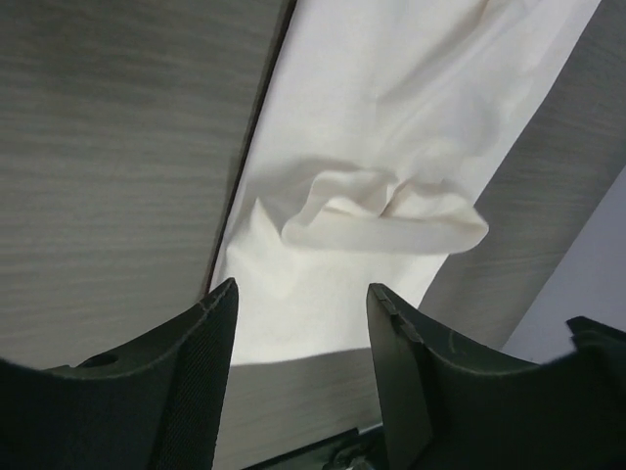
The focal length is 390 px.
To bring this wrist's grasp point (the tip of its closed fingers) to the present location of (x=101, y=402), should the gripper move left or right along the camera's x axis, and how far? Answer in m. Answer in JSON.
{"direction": "left", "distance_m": 0.024}

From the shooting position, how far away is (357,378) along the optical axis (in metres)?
0.49

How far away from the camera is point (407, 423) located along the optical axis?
0.290ft

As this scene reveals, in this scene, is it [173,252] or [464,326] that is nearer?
[173,252]

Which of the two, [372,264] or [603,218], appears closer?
[372,264]

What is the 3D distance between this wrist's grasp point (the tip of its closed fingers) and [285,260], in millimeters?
164

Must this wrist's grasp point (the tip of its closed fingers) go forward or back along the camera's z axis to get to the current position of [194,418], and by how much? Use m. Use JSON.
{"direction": "back", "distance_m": 0.063}

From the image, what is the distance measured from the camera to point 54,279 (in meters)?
0.23

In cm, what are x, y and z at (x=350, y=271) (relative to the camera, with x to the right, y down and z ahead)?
(3.4, 3.2, 35.7)

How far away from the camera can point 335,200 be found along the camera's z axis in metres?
0.30

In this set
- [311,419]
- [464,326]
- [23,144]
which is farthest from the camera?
[464,326]

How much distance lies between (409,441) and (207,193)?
0.20 m

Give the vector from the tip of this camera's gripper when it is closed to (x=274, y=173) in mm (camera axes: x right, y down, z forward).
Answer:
(-24, -62, 117)

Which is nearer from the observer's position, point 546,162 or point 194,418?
point 194,418

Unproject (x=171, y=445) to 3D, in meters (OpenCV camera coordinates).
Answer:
(-0.027, 0.040, 0.073)

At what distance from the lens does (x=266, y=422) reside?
437 mm

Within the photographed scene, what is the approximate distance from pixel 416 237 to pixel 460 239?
0.186 ft

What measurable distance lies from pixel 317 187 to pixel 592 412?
260mm

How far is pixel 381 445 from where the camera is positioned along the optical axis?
2.020 feet

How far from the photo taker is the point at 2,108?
0.18 meters

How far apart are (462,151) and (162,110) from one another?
26.0 centimetres

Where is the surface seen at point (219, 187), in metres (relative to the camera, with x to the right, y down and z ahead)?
(-0.062, -0.033, 0.253)

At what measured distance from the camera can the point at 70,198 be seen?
8.32 inches

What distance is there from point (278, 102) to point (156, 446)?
0.685 feet

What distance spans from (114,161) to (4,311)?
11.5 centimetres

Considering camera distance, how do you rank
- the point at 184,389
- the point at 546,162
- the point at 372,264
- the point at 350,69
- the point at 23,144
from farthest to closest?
the point at 546,162
the point at 372,264
the point at 350,69
the point at 23,144
the point at 184,389

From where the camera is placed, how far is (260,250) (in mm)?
295
